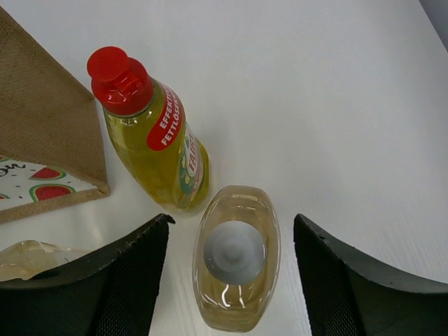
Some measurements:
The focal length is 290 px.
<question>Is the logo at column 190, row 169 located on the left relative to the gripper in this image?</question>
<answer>yes</answer>
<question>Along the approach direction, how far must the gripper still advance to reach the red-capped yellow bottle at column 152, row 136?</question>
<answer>~5.0 centimetres</answer>
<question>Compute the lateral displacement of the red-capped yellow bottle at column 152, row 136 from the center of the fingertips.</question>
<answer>left 4.7 centimetres</answer>
